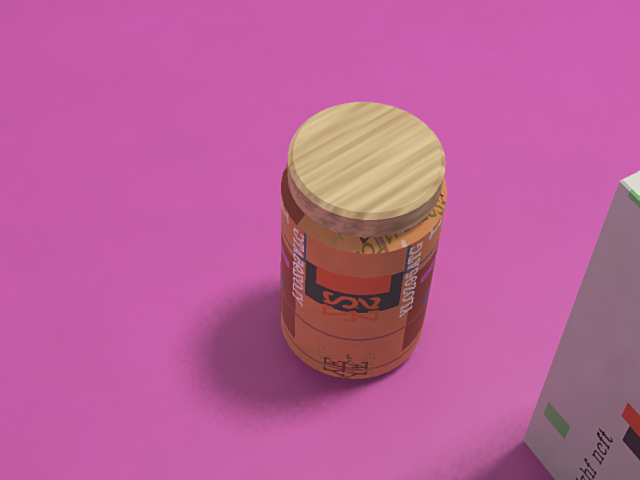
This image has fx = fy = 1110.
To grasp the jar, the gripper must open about 7 centimetres.
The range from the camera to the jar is 44 centimetres.
